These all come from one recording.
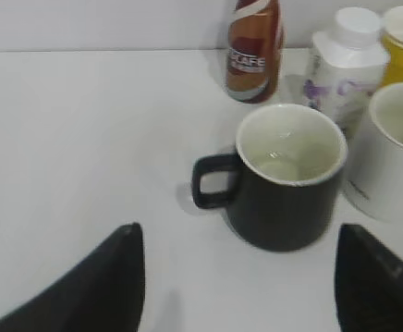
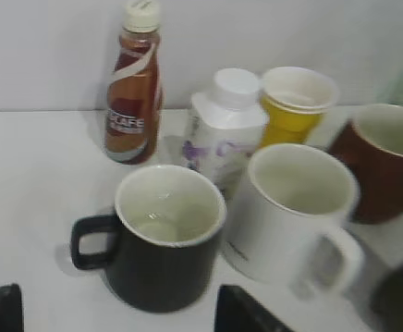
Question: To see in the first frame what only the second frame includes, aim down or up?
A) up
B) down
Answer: A)

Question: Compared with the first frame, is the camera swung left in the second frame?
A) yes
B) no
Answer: B)

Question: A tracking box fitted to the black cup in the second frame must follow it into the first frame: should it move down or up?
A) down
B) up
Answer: B)

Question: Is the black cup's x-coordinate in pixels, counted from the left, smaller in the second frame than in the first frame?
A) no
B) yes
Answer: B)

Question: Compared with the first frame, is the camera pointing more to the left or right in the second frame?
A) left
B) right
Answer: B)

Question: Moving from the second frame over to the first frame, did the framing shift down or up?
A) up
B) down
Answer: B)

